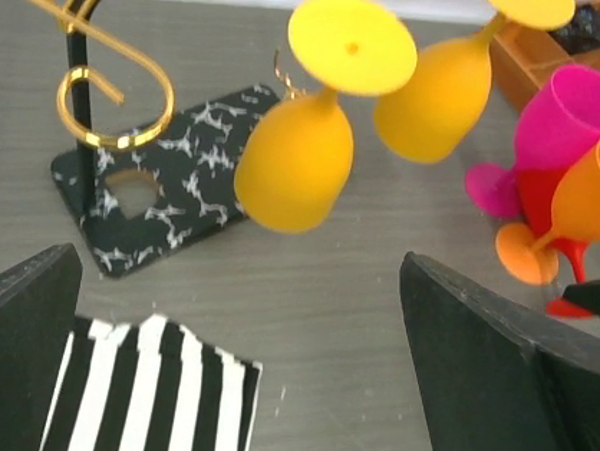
Operator: Along the direction of approach, how far does the striped cloth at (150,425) lie ahead of the tips? Round it. Don't use digits.
Robot: six centimetres
Operator: distance left right from fingers to the striped cloth? Round it. Don't use digits.
Robot: eight centimetres to the left
